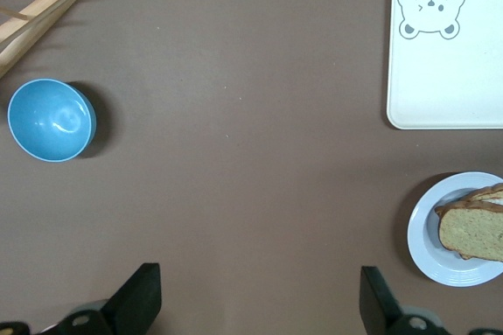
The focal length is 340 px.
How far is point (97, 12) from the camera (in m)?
0.564
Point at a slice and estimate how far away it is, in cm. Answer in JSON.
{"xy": [478, 229], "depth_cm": 57.7}
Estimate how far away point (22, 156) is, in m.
0.602
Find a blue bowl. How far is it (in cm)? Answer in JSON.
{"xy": [51, 118], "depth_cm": 58.1}
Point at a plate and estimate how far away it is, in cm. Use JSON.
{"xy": [442, 264], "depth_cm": 63.1}
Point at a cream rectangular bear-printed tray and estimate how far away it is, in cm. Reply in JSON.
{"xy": [475, 48], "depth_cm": 58.4}
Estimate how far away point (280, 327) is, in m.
0.669
